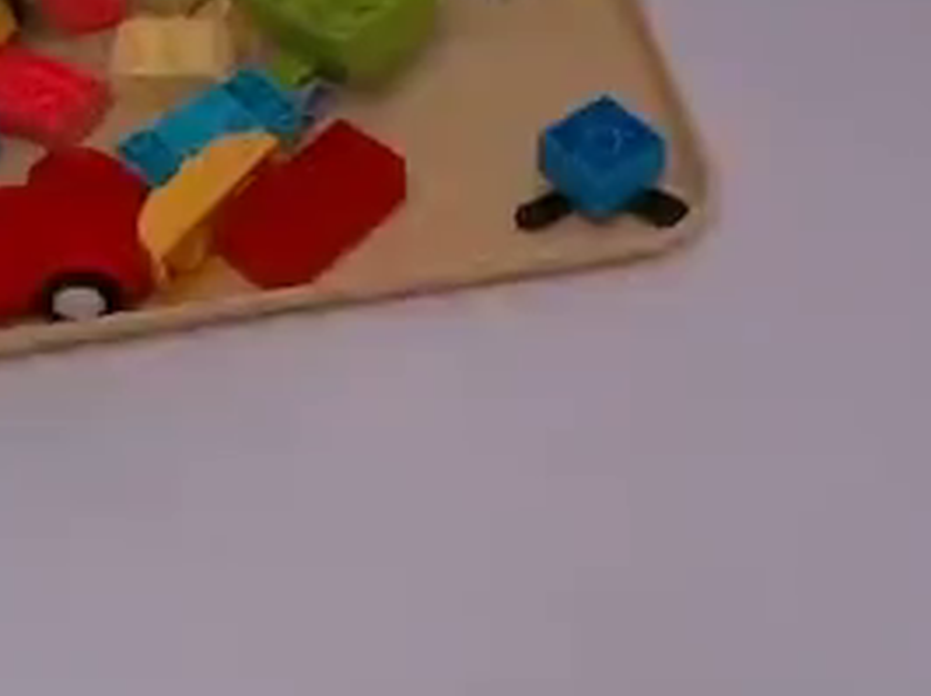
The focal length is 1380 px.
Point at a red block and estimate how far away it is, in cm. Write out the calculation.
Pixel: (316, 204)
Edge pixels: (239, 267), (383, 145)
Size in the image = √((383 − 239)² + (267 − 145)²) = 189 px
Actual size ≈ 6.7 cm
Depth = focal length × actual size / size in the image = 1380 × 6.7 / 189 = 48.9 cm
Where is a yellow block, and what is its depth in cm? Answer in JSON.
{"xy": [183, 204], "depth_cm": 46.2}
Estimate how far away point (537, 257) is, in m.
0.471
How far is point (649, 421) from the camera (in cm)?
43.7
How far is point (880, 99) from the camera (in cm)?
51.7
